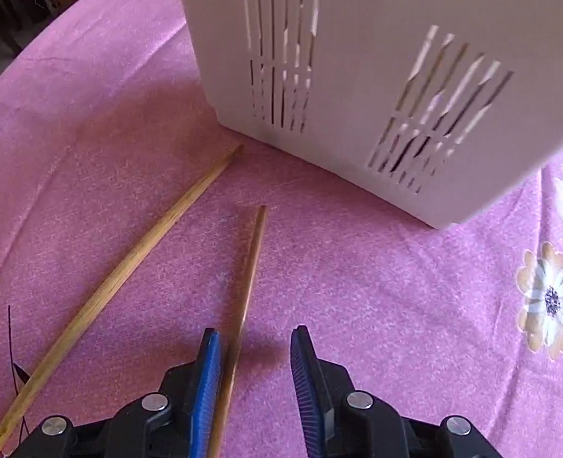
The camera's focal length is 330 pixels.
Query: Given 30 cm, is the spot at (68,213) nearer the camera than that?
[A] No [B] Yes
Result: [B] Yes
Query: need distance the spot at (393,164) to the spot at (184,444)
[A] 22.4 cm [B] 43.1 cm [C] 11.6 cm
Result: [C] 11.6 cm
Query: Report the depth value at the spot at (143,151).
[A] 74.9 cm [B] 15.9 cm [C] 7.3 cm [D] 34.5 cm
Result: [B] 15.9 cm
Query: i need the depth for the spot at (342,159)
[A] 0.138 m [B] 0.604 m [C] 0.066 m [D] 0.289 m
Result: [A] 0.138 m
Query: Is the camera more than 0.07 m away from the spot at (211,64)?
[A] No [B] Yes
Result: [B] Yes
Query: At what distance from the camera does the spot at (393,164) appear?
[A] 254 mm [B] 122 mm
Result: [B] 122 mm
